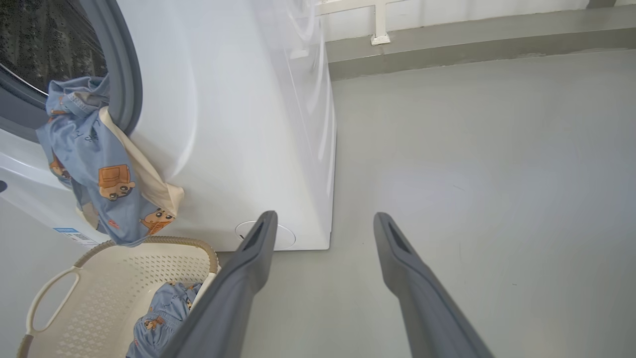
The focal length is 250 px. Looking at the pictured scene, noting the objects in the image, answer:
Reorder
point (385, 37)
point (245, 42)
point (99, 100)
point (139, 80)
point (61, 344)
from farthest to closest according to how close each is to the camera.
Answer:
point (385, 37)
point (61, 344)
point (99, 100)
point (139, 80)
point (245, 42)

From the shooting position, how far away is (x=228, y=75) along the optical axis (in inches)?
8.64

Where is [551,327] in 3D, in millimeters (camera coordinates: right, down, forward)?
(337, 215, 332)

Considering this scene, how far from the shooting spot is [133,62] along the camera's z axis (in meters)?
0.233

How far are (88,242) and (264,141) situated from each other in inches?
21.45

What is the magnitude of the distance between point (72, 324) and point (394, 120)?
83.8cm

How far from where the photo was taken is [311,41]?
0.388 meters

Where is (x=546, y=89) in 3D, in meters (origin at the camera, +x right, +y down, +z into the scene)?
(0.678, -0.271, 0.696)

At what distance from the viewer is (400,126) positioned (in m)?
0.703

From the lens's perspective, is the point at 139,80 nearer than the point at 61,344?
Yes

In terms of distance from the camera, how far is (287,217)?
38.9 cm

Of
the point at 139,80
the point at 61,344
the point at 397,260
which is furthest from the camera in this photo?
the point at 61,344

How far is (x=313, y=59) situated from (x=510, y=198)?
47.2 centimetres

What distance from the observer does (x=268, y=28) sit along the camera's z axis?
0.201 metres

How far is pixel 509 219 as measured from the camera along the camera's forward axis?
1.498 feet

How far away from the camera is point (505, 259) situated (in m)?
0.409

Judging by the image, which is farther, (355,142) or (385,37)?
(385,37)

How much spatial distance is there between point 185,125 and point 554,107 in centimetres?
88.8

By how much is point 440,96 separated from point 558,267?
55.6cm

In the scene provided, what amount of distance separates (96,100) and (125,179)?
110 mm

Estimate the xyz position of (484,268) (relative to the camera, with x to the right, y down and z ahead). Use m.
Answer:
(0.281, 0.151, 0.407)

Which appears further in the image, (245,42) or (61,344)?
(61,344)

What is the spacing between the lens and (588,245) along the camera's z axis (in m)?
0.394
